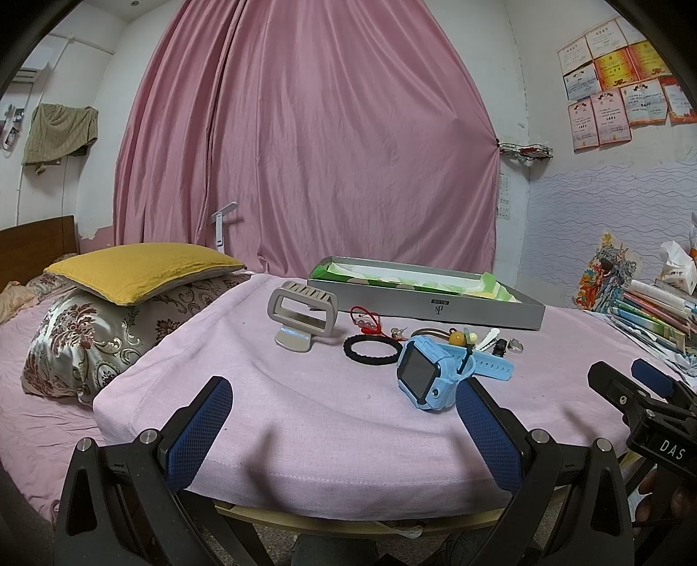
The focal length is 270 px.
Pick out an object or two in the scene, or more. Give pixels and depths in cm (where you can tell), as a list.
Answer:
- blue smartwatch (436, 370): 15.6 cm
- black hair tie (370, 346)
- red cord bracelet (366, 320)
- yellow pillow (140, 270): 45.6 cm
- pink curtain (305, 144): 121.9 cm
- shallow grey box (436, 305): 31.7 cm

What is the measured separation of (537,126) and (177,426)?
6.087 feet

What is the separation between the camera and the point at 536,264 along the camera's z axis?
1.196 m

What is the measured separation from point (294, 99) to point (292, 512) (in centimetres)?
161.3

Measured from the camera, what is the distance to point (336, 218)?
1343mm

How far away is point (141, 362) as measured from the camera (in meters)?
0.173

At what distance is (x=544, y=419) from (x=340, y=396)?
0.158m

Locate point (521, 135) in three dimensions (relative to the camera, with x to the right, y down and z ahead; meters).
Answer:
(1.069, -1.019, 1.112)

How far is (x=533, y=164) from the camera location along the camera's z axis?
1.122m

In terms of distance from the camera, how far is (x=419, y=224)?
4.298 feet

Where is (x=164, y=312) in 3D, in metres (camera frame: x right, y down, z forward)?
(-0.422, 0.020, 0.526)

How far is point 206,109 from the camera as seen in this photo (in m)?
1.077

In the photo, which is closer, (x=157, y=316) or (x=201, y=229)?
(x=157, y=316)

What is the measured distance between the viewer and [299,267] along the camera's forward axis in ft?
4.670

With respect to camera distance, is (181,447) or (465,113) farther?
(465,113)

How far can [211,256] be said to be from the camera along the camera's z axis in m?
0.780

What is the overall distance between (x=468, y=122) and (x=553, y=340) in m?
1.340

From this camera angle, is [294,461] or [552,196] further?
[552,196]
